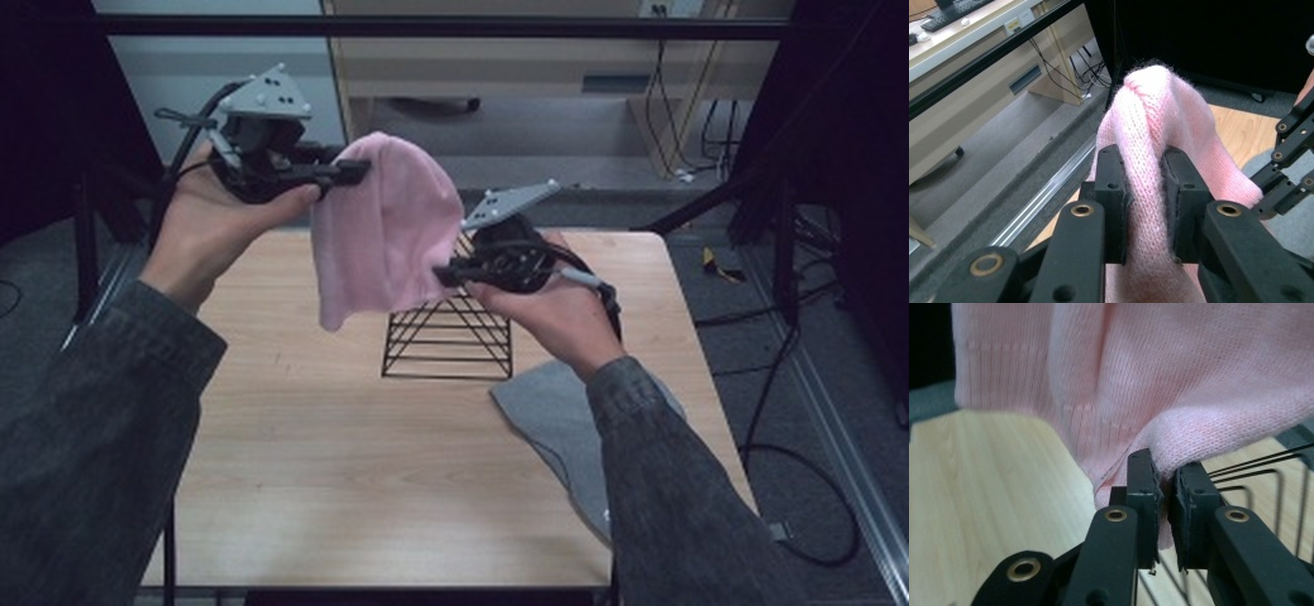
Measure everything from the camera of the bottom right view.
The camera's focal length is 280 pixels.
the fabric seen at (1174, 379) depth:
12.9 centimeters
deeper of the spot at pixel (1170, 335) and the spot at pixel (961, 541):
the spot at pixel (961, 541)
more distant: the spot at pixel (952, 392) or the spot at pixel (1214, 523):
the spot at pixel (952, 392)
the spot at pixel (1073, 345) vs the spot at pixel (997, 509) nearer camera:
the spot at pixel (1073, 345)
distance from camera to the spot at pixel (1071, 374):
14.8 centimeters
distance between the fabric seen at (1174, 379) and the spot at pixel (952, 392):
157.5 centimeters
